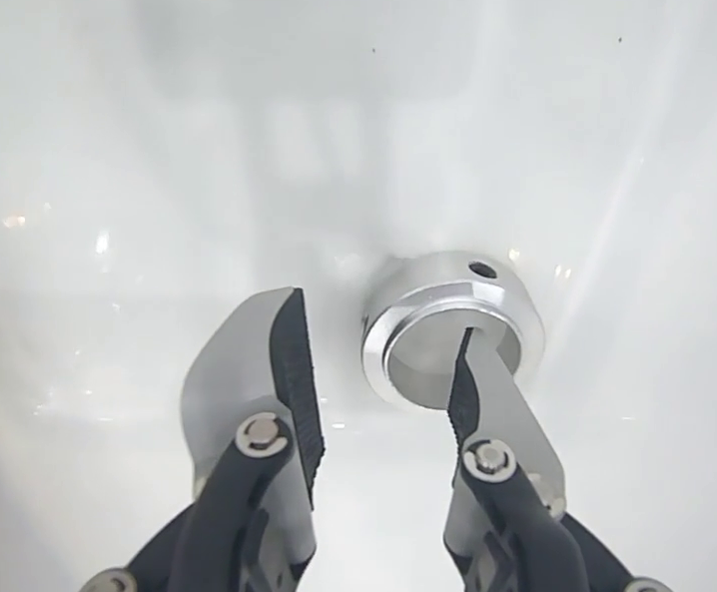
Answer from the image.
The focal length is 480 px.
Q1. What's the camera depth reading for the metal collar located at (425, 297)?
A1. 11.7 centimetres.

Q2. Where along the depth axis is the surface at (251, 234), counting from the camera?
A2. Close to 12.2 centimetres.

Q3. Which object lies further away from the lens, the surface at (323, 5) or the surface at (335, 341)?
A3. The surface at (335, 341) is further away.

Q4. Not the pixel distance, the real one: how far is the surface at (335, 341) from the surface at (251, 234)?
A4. Looks like 4.0 centimetres.

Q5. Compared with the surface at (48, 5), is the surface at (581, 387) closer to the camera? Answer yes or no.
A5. no

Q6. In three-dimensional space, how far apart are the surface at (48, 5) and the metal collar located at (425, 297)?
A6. Estimated: 9.7 centimetres.

